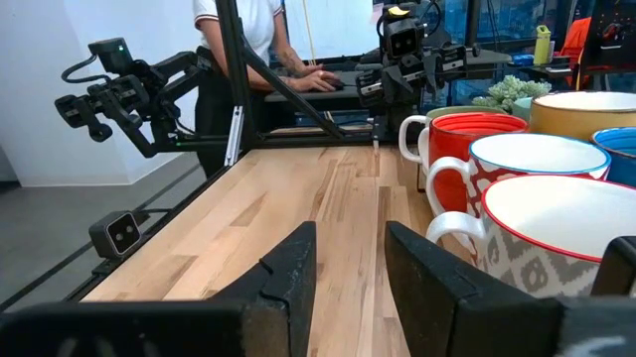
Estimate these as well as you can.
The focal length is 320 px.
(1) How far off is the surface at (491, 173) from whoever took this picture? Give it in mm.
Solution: 217 mm.
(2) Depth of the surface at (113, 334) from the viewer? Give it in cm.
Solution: 3.6 cm.
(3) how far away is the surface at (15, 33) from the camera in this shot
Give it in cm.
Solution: 242.4 cm.
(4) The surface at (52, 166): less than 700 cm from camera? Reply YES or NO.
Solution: YES.
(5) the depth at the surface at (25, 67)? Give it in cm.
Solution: 253.9 cm.
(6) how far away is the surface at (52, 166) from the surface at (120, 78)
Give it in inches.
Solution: 120.1 in.
